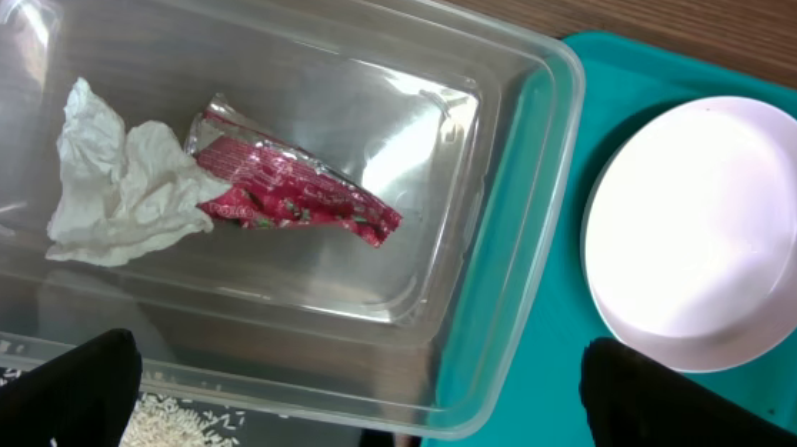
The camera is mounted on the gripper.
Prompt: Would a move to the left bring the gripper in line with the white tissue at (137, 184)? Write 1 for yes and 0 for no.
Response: 1

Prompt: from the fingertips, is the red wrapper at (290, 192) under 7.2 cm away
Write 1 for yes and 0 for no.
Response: 0

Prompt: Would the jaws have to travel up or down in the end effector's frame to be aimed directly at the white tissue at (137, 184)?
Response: down

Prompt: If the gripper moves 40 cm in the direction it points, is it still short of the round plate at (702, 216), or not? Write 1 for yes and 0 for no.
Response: 0

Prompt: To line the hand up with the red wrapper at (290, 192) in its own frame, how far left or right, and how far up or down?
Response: left 4.0 cm and down 4.2 cm

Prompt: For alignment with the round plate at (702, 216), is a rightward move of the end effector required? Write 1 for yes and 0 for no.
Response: 1

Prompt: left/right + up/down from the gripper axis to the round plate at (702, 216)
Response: right 23.5 cm and down 8.4 cm

